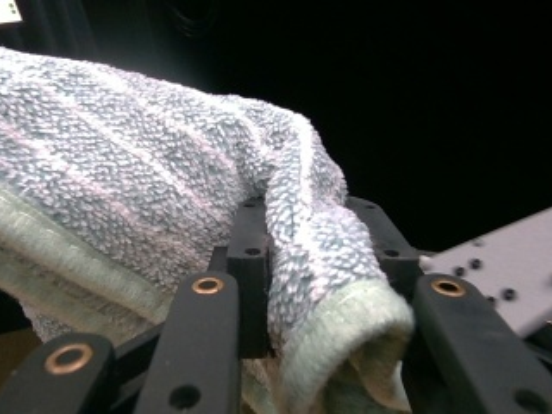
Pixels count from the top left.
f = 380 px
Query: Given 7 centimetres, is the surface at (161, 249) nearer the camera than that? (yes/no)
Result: No.
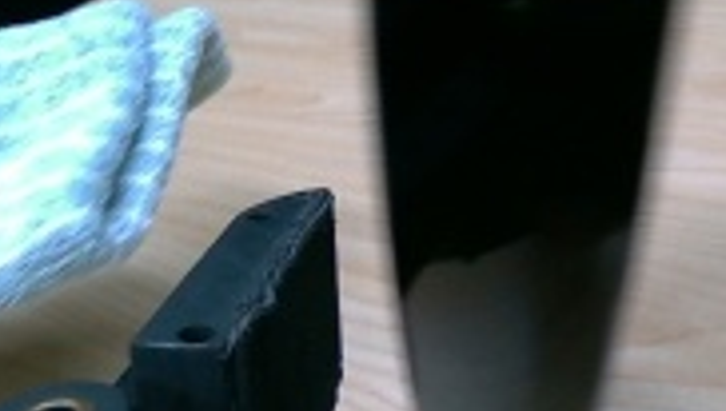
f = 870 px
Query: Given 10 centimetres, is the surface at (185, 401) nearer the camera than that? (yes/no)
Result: Yes.
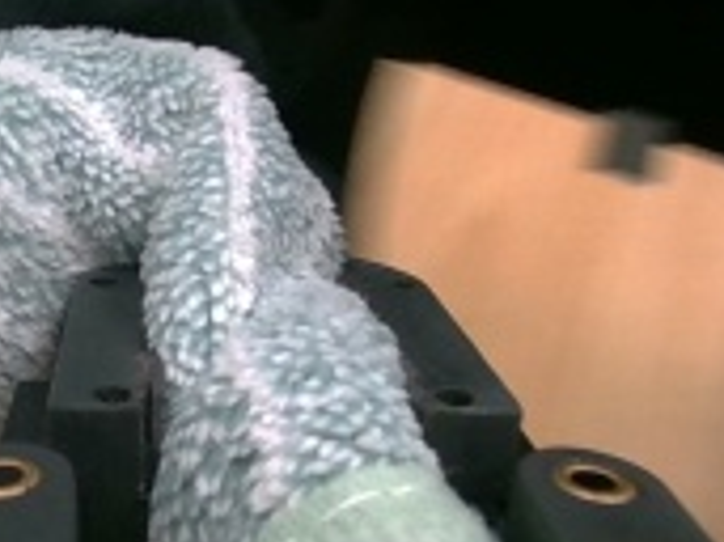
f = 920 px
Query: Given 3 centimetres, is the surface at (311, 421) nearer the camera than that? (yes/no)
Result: No.
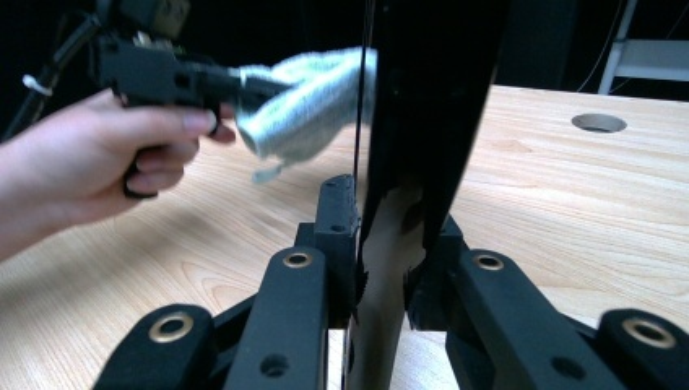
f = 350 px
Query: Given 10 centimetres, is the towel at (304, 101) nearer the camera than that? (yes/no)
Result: No.
